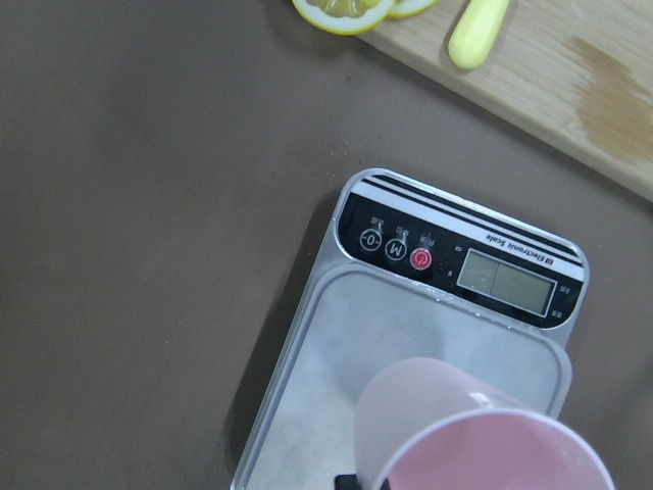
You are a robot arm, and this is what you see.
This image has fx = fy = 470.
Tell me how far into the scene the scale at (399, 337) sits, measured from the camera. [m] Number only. 0.240
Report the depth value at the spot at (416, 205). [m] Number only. 0.255
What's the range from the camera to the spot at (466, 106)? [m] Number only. 0.278
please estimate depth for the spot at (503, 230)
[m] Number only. 0.260
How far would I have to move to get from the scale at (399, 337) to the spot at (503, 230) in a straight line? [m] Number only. 0.084
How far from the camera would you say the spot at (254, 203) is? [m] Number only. 0.267
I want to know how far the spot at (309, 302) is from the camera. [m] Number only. 0.236
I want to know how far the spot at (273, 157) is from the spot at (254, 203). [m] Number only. 0.028
